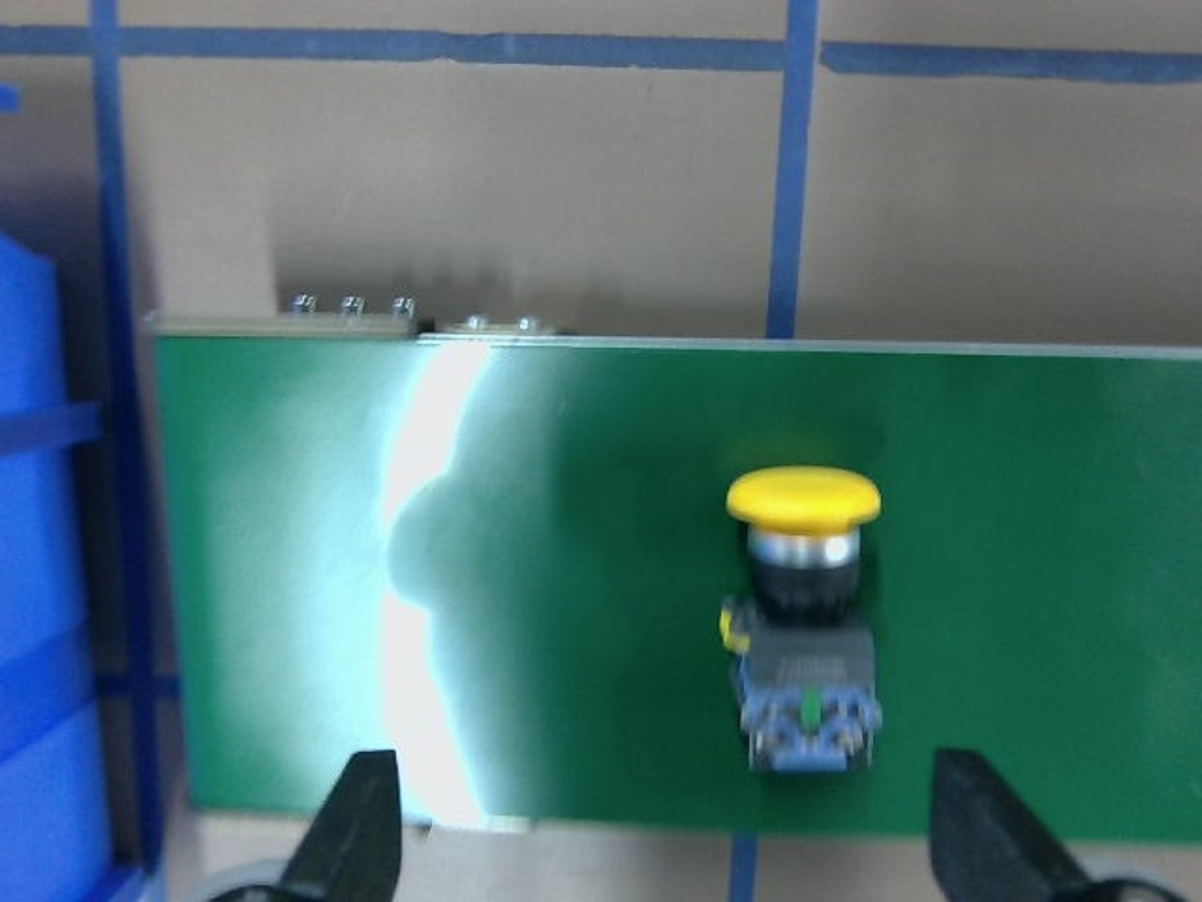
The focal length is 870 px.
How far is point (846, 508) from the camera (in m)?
0.23
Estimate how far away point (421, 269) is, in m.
0.31
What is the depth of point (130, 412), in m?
0.32
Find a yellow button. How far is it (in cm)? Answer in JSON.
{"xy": [778, 498], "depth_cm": 23.9}
